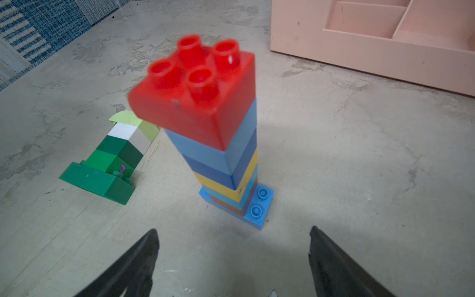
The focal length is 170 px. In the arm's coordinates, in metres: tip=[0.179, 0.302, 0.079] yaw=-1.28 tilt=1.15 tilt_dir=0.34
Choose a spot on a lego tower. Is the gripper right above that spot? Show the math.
Lego tower: at (218, 123)
Where the gripper would land: (244, 258)
Gap right in the image ≈ 0.002 m
Gap up in the image ≈ 0.018 m
Image right, in the arm's axes = (cos(yaw), sin(yaw)) = (cos(-1.28), sin(-1.28)) = (0.287, -0.958)
Image up, in the arm's axes = (-sin(yaw), cos(yaw)) = (0.958, 0.287)
Move = gap right × image right + gap up × image up = 0.002 × (0.287, -0.958) + 0.018 × (0.958, 0.287) = (0.018, 0.003) m
Target = tip + move = (0.179, 0.302) + (0.018, 0.003) = (0.197, 0.305) m
Distance to move = √(0.018² + 0.003²) = 0.018 m
Lined up (within 0.02 m)? 0.018 < 0.02, so yes
